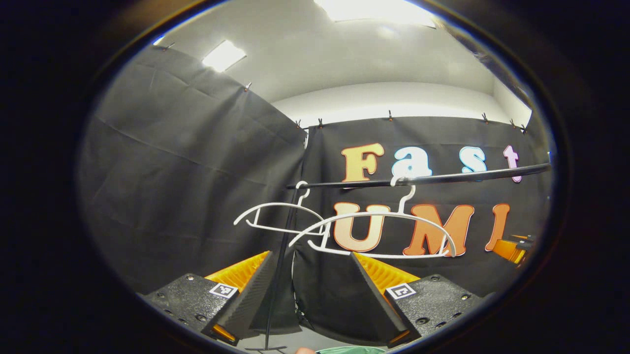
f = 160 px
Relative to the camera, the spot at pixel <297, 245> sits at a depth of 1.02 metres.
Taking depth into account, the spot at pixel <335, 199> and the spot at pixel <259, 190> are 0.45 metres apart.
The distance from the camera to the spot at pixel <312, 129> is 1.31 metres.
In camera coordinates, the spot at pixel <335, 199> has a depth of 0.92 metres.
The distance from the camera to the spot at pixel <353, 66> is 1.82 metres.
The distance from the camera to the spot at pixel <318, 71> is 2.02 metres.
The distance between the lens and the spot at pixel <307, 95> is 2.69 metres.
